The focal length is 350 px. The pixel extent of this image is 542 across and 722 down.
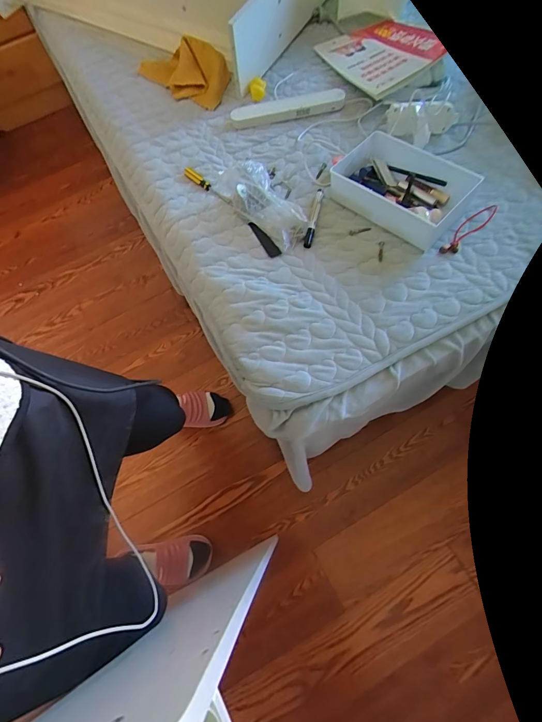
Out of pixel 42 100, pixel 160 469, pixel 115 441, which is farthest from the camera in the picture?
pixel 42 100

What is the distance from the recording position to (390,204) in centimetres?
60.3

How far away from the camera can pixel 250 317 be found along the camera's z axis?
0.583m

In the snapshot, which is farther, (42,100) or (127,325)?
(42,100)

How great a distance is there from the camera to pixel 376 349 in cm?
54.0

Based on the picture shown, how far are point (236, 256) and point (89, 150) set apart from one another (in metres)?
1.076

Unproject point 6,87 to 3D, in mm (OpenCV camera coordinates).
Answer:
(-965, -1003, 1282)

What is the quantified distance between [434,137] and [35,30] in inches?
51.71

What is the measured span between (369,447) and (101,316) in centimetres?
91.3

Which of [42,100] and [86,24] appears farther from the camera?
[42,100]

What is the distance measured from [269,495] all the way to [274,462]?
0.268ft

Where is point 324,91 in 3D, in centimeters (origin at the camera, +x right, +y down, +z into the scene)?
(12.5, -62.9, 81.6)

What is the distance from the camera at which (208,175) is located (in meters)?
0.739

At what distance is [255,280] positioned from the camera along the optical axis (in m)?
0.612

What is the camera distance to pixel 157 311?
3.695ft

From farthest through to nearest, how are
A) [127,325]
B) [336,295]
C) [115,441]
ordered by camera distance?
[127,325]
[336,295]
[115,441]

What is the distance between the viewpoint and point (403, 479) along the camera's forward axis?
915mm

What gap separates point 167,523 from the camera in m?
0.904

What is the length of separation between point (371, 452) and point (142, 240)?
992 millimetres

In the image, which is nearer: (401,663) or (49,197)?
(401,663)

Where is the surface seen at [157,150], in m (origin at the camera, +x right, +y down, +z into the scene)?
(-0.248, -0.461, 0.765)

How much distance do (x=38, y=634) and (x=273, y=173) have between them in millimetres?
786

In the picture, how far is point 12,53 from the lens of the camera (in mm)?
1199
